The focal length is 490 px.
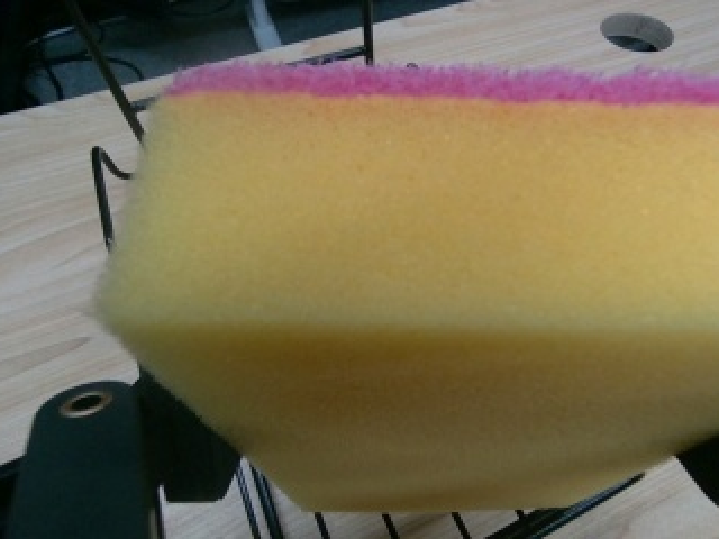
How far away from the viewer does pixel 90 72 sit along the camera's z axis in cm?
153.4

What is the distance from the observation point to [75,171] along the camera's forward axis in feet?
0.91

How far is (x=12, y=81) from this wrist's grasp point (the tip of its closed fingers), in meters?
1.65

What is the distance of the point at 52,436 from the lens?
67mm

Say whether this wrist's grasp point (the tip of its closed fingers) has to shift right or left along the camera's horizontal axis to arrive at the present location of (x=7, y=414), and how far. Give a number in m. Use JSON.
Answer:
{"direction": "left", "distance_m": 0.156}

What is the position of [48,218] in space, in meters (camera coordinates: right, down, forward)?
(-0.157, -0.026, 0.259)

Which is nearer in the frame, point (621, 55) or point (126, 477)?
point (126, 477)

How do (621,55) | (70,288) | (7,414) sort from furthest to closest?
(621,55), (70,288), (7,414)

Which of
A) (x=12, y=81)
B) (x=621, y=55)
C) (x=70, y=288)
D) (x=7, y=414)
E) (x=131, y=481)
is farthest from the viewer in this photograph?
(x=12, y=81)

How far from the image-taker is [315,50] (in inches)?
13.08

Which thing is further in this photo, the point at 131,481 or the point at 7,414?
the point at 7,414

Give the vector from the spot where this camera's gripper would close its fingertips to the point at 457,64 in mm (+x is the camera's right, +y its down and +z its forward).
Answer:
(46, -143, 203)

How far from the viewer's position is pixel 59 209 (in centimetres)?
26.2

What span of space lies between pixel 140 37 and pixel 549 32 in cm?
163.1

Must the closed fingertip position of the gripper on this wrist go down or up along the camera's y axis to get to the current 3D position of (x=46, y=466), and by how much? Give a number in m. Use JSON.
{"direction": "down", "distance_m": 0.016}

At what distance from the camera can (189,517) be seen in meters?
0.17

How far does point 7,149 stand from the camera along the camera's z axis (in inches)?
11.44

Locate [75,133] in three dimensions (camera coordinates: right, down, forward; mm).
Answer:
(-164, -79, 296)

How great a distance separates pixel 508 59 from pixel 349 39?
11.0cm

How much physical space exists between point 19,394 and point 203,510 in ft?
0.31

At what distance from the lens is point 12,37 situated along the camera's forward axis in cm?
142.6

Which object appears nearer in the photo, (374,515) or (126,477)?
(126,477)

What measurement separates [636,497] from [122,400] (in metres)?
0.17

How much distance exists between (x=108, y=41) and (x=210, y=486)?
187.1 centimetres

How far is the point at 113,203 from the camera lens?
263 mm

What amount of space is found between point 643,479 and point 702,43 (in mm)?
306

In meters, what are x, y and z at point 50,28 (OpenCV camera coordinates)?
(-0.970, -0.762, 1.609)
